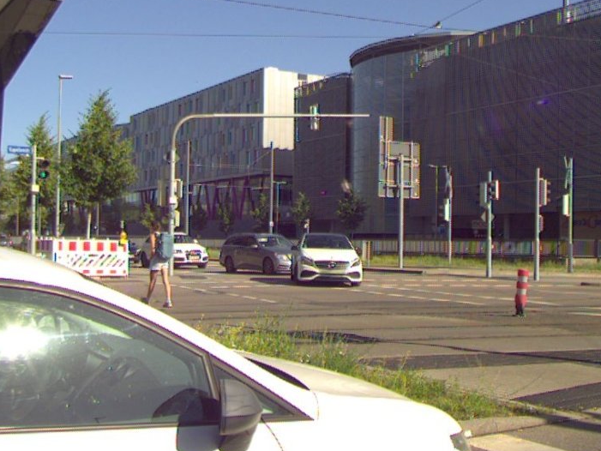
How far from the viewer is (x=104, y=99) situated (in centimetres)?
3632

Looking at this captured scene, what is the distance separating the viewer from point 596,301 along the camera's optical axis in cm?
1797

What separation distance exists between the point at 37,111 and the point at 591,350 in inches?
1541

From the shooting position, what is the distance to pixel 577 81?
80443 millimetres

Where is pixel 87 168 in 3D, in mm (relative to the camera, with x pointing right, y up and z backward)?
(-9119, 2313, -35328)

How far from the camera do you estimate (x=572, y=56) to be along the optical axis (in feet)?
266

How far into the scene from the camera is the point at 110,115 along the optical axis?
36280mm

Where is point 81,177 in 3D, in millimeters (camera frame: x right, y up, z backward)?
(-9566, 2026, -36019)

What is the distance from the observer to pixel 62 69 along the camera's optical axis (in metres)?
39.9

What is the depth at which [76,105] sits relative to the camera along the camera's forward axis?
3625 cm

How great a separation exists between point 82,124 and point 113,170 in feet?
7.55

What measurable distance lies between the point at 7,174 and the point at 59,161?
9.87 m

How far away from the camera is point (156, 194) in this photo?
27783mm

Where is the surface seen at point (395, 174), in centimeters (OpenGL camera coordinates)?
(382, 201, -3482)

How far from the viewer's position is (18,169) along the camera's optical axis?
43657mm
